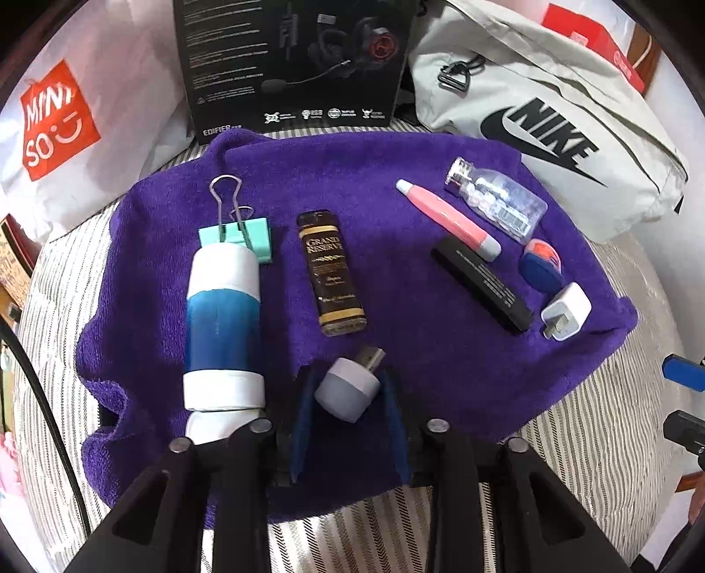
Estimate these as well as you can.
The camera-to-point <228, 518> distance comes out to 0.04 meters.
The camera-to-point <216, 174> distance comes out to 0.15 meters.
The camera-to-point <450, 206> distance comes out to 0.17 meters.
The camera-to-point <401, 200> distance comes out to 0.18 meters.
